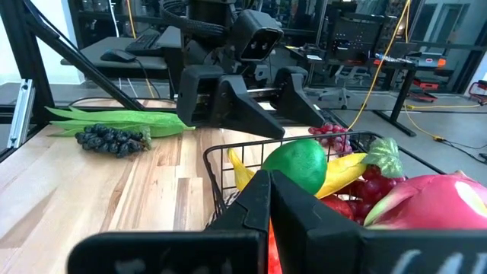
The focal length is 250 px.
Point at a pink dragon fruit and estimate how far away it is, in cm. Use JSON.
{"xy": [435, 202], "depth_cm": 22.2}
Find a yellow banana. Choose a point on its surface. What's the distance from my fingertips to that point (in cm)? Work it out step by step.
Where the fingertips would meet: at (271, 178), depth ≈ 10.9 cm
Yellow banana: at (345, 170), depth ≈ 32.2 cm
Forward = object depth - fingertip depth = 32.2 - 10.9 = 21.3 cm
Right of the fingertips ≈ 11.8 cm
Down from the fingertips ≈ 2.5 cm
Total distance = √(forward² + right² + down²) = √(21.3² + 11.8² + 2.5²) = 24.5 cm
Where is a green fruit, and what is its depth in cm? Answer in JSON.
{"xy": [298, 159], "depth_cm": 17.3}
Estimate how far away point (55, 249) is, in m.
0.30
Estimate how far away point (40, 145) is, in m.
0.49
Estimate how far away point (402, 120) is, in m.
3.08
